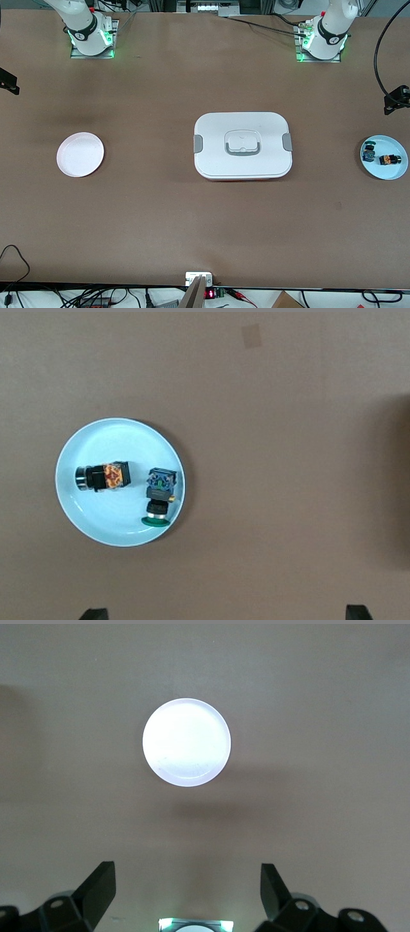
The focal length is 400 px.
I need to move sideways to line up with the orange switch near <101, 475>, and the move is 20.0 cm to the left.
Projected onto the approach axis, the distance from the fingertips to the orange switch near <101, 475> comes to 38.3 cm.
